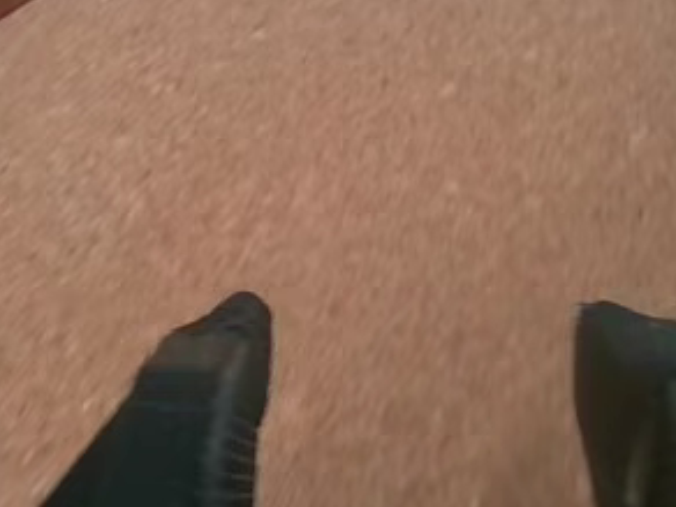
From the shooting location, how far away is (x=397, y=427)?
0.559 ft

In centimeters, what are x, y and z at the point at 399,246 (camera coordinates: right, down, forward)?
(1.4, -0.1, 20.0)

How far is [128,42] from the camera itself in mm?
268

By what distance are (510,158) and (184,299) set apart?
0.08 meters

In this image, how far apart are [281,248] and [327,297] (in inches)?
0.72

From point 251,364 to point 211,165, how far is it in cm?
13.9

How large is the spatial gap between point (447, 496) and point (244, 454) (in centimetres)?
8.6

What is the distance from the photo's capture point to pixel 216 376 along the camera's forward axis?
0.08 m

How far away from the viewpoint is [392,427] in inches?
6.71

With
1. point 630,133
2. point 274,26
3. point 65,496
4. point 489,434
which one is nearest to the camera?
point 65,496

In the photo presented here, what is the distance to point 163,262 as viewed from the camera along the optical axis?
205mm

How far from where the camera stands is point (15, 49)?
0.27m

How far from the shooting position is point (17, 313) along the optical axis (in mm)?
201

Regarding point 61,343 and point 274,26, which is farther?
point 274,26

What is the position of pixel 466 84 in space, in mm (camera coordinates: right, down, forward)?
(33, -44, 236)

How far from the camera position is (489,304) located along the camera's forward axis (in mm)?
187

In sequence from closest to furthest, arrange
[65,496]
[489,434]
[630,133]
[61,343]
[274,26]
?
[65,496] < [489,434] < [61,343] < [630,133] < [274,26]

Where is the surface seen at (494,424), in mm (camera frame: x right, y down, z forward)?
(29, 32, 168)

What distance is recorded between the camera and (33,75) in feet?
0.86

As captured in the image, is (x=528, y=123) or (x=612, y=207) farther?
(x=528, y=123)

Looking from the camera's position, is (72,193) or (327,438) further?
(72,193)

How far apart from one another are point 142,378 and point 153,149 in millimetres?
158

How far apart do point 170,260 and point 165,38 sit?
90 mm
